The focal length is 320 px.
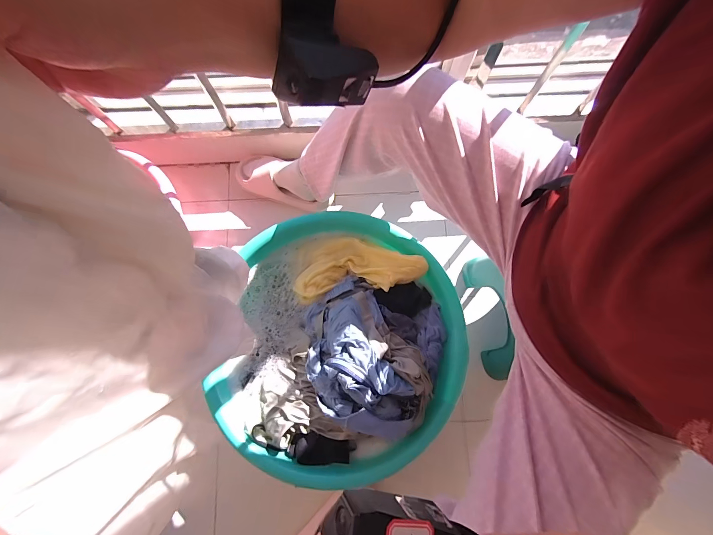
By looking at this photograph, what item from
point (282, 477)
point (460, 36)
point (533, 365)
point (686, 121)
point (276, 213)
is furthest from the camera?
point (276, 213)

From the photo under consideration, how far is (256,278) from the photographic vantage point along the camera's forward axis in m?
0.70

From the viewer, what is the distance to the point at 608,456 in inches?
14.65

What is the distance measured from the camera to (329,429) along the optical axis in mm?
606

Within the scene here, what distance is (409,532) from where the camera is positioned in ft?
0.50

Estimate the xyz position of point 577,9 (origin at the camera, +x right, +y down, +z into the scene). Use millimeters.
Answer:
(149, -174, 216)

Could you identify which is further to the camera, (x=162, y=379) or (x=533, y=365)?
(x=533, y=365)

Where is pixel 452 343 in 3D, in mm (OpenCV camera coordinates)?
(195, 155, 651)

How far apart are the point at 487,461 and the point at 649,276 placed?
0.35 meters

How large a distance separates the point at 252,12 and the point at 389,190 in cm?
73.0

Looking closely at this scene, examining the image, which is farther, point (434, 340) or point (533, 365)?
point (434, 340)

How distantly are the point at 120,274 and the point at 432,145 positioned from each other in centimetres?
40.5

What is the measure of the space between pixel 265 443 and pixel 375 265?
40.8cm

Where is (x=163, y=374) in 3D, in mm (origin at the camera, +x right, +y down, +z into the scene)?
(-160, 88, 264)

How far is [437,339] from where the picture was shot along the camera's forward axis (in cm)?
63.5

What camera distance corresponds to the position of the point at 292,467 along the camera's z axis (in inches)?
23.63

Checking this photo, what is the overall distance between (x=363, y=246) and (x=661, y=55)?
0.56 m

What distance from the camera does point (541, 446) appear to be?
1.327 ft

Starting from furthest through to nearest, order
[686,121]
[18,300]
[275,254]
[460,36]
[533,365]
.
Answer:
[275,254]
[533,365]
[460,36]
[686,121]
[18,300]

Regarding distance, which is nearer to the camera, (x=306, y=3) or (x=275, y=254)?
(x=306, y=3)

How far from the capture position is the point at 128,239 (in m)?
0.21

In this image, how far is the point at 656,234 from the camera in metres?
0.19

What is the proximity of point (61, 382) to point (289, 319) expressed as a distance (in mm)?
528
